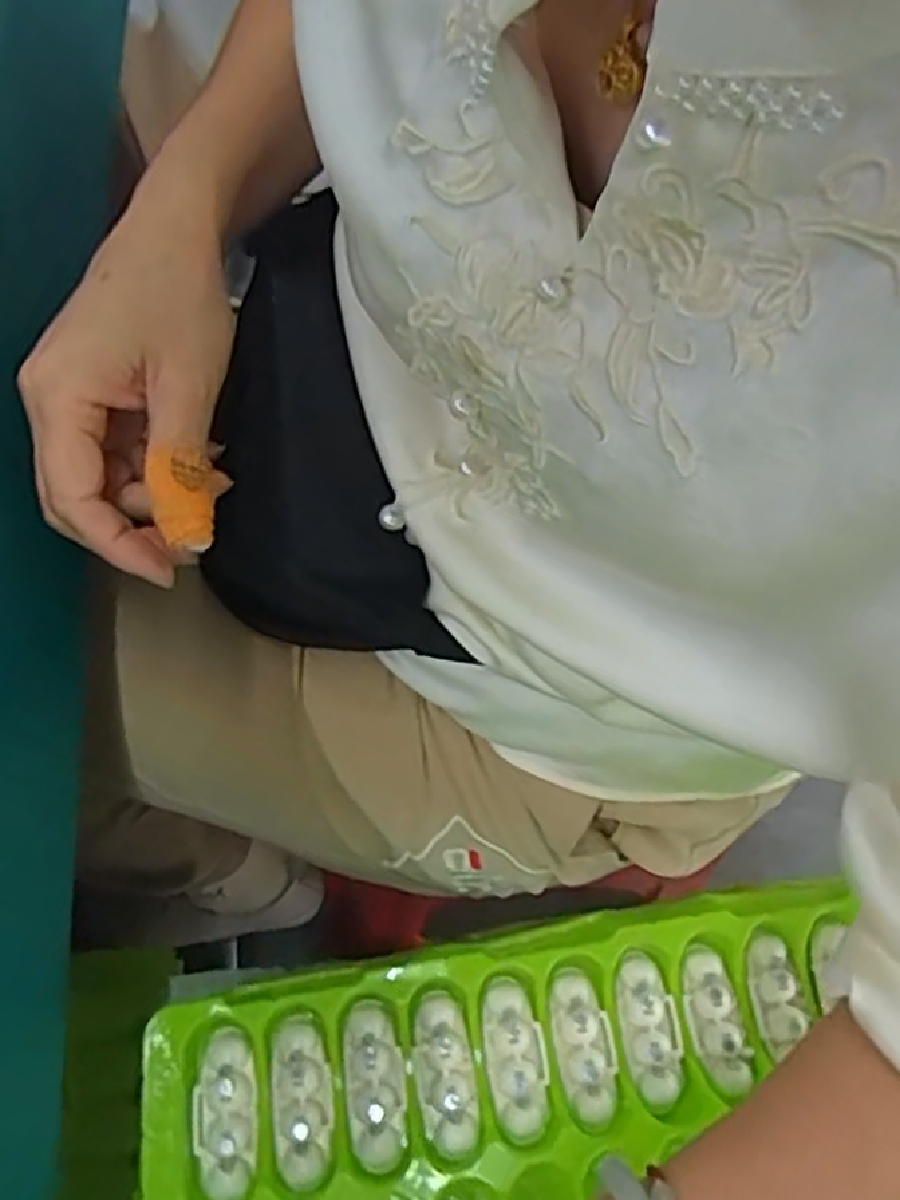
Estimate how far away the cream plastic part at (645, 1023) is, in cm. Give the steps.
Opposite edges: (631, 952), (665, 1113)
Actual size ≈ 7.3 cm
Size in the image = sqrt((665 - 631)^2 + (1113 - 952)^2) = 165 px
Focal length ≈ 900 px
Distance from the camera = focal length * actual size / size in the image = 900 * 7.3 / 165 = 39.8 cm
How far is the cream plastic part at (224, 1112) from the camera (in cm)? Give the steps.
Opposite edges: (224, 1024), (224, 1199)
Actual size ≈ 7.4 cm
Size in the image = 1199 - 1024 = 175 px
Distance from the camera = focal length * actual size / size in the image = 900 * 7.4 / 175 = 38.1 cm
